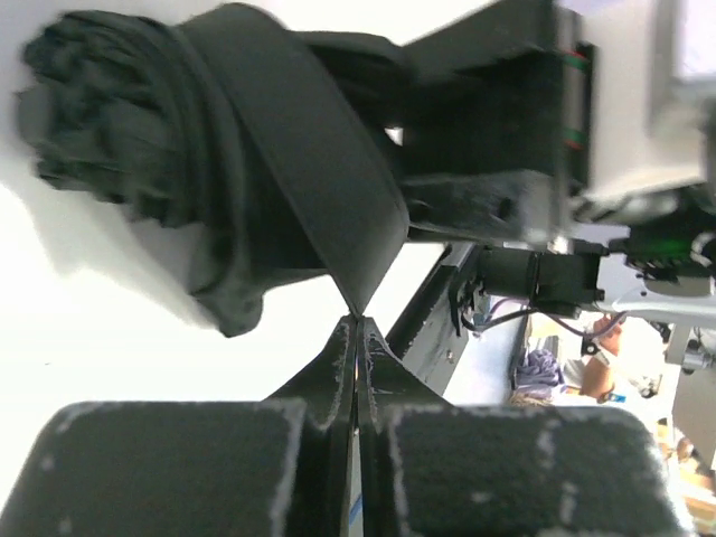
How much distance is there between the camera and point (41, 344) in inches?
5.60

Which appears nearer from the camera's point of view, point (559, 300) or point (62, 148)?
point (62, 148)

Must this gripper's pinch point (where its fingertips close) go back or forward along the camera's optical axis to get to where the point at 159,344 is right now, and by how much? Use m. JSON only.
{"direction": "forward", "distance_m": 0.031}

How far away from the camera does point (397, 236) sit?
145 millimetres

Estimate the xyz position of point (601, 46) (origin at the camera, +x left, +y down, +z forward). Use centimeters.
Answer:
(-7.8, -7.2, 14.1)

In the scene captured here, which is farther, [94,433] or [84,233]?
[84,233]

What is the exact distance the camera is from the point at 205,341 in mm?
201

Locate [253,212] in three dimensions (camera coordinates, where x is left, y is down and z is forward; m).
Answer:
(0.035, -0.018, 0.140)

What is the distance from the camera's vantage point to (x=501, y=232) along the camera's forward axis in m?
0.140

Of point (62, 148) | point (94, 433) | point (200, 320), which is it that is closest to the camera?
point (94, 433)

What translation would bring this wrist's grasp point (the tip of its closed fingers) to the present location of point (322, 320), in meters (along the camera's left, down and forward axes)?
(0.023, 0.016, 0.133)

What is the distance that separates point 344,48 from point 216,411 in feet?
0.464

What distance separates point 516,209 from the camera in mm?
135

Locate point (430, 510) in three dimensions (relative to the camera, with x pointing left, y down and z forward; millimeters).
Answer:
(-5, 16, 29)

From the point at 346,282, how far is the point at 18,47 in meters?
0.119

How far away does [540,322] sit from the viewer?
3.107 feet

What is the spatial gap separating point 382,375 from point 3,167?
12.8cm

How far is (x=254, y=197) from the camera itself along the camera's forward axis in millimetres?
137

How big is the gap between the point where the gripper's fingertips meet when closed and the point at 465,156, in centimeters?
7.3

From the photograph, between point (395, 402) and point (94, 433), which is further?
point (395, 402)

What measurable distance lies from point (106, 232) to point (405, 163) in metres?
0.114

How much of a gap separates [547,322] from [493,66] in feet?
2.947

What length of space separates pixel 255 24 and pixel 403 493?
5.26 inches

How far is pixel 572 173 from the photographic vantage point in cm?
14.5

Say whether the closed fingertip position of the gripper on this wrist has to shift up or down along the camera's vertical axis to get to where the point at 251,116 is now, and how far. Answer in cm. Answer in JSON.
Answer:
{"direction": "up", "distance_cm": 6.0}

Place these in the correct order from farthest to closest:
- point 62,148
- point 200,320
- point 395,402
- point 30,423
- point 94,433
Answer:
point 200,320, point 30,423, point 62,148, point 395,402, point 94,433

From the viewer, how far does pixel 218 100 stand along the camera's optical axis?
0.407ft
